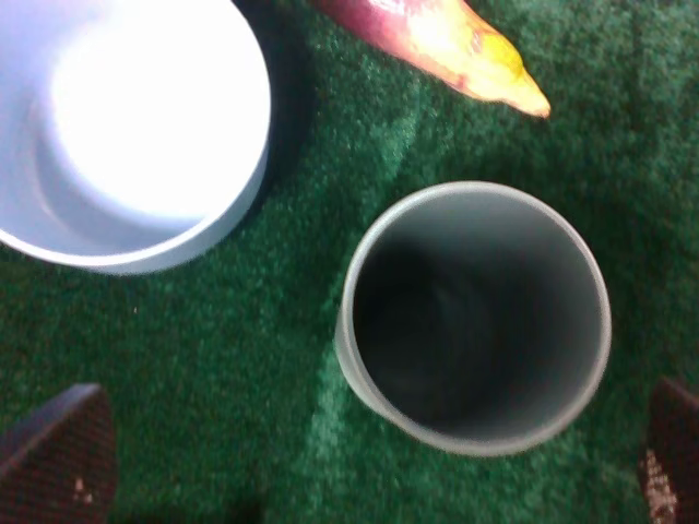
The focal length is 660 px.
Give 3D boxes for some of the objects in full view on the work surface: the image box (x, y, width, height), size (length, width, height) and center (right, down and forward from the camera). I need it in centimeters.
- gray cup: [335, 181, 277, 275], [6.8, 6.6, 10.2], [2.8, 2.1, 21.8] cm

